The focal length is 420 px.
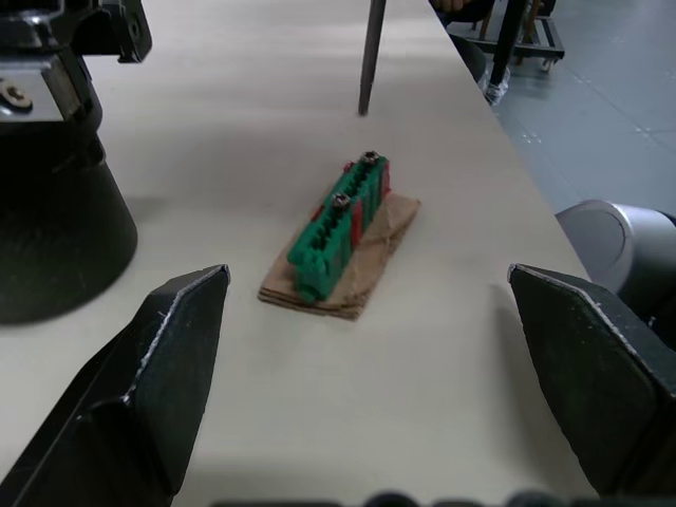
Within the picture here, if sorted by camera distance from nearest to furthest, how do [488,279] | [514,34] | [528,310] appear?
[528,310], [488,279], [514,34]

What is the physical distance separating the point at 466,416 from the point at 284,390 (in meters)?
0.039

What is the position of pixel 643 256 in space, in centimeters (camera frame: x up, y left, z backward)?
(-0.3, -18.0, -24.1)

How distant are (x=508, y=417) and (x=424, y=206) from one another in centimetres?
6.8

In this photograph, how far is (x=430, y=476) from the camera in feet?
0.259

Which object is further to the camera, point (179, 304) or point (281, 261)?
point (281, 261)

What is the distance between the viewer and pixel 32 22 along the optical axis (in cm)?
6.5

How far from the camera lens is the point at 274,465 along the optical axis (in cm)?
8.0

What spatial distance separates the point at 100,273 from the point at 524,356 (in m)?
0.106

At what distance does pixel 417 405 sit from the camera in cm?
8.9

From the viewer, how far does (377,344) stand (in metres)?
0.099

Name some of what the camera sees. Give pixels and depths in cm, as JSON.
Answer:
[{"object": "small tan-and-green block", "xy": [344, 238], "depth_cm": 10.3}]

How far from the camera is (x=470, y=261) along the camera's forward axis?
116 mm

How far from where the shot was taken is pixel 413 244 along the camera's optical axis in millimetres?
121

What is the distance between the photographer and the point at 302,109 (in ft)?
0.574

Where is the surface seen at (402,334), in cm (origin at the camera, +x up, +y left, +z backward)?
(-2.0, -1.6, -10.1)

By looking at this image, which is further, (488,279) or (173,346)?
(488,279)

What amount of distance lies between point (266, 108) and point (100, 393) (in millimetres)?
143
